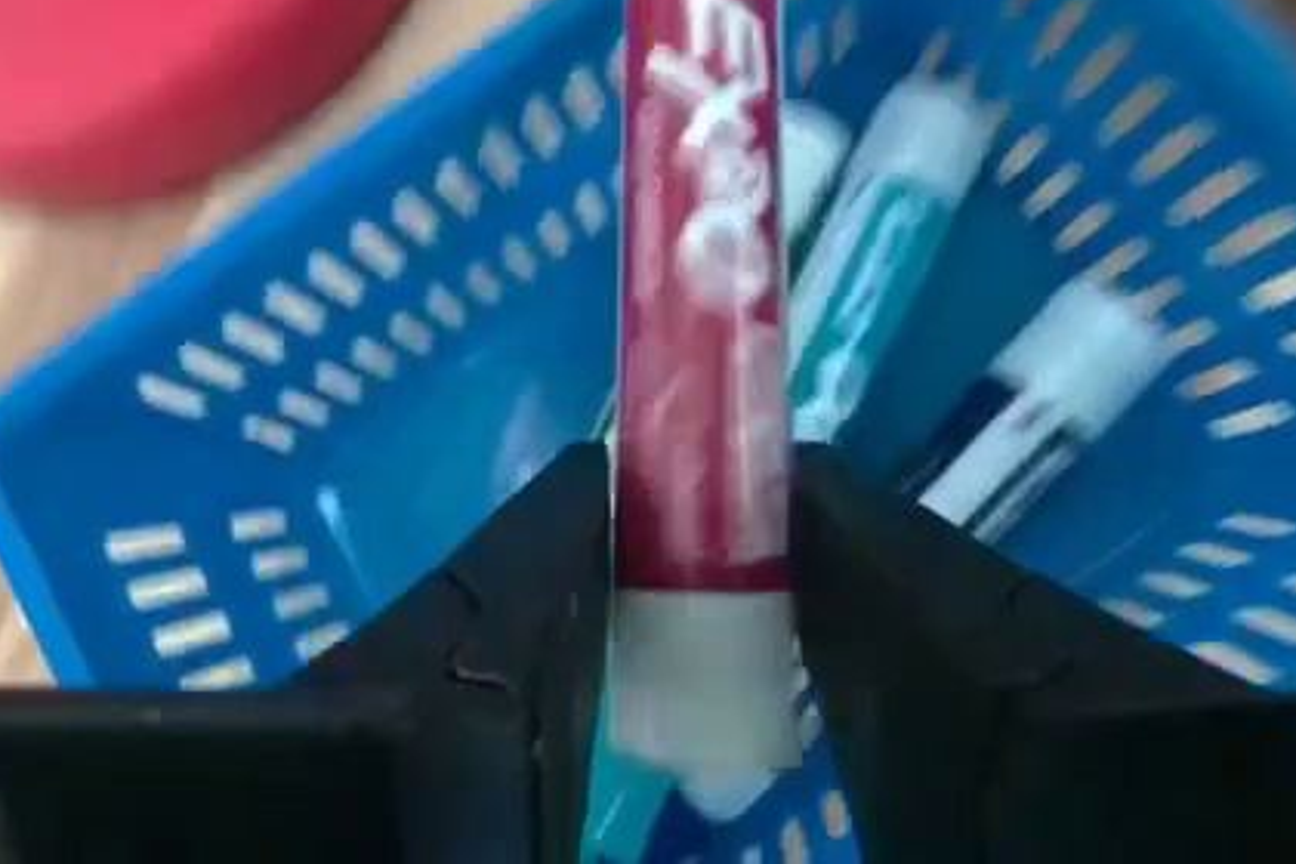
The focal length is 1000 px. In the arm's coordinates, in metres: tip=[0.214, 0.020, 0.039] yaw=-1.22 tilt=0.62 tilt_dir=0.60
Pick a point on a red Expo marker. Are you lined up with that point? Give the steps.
Red Expo marker: at (695, 282)
Spot straight below the gripper: (703, 493)
Error right in the image ≈ 0.001 m
Error up in the image ≈ 0.019 m
Image right, in the arm's axes = (cos(yaw), sin(yaw)) = (cos(-1.22), sin(-1.22)) = (0.344, -0.939)
Image up, in the arm's axes = (-sin(yaw), cos(yaw)) = (0.939, 0.344)
Move = error right × image right + error up × image up = 0.001 × (0.344, -0.939) + 0.019 × (0.939, 0.344) = (0.018, 0.006) m
Goal = tip + move = (0.214, 0.020) + (0.018, 0.006) = (0.232, 0.026) m
Length of the move = √(0.018² + 0.006²) = 0.019 m
Lined up (within 0.02 m)? 0.019 < 0.02, so yes
